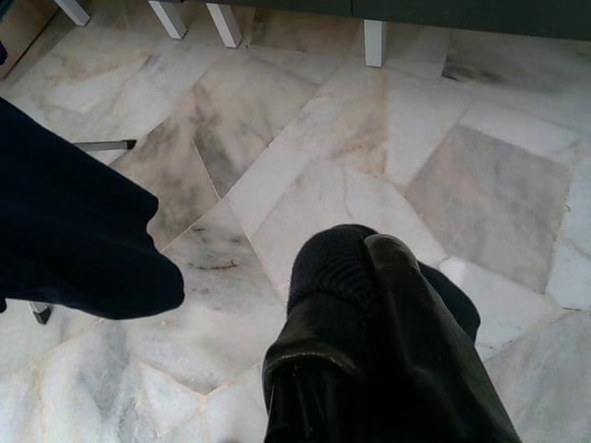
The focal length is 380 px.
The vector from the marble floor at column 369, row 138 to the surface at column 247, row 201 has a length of 12.3 in.
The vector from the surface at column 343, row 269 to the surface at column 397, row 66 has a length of 36.9 in.
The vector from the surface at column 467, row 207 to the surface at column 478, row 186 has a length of 2.0 in.
